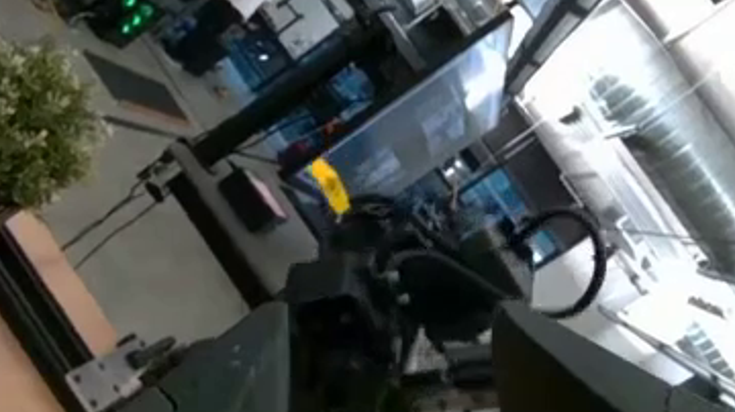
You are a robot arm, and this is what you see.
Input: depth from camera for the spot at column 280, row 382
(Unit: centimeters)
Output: 9.1
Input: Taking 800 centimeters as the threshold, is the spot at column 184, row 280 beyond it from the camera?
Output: No
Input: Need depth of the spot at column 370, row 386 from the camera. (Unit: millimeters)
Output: 349
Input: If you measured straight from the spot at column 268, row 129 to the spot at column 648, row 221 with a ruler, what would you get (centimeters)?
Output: 427.2
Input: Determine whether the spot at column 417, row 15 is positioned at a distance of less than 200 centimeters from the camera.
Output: No
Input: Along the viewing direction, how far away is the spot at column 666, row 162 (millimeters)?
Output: 4247
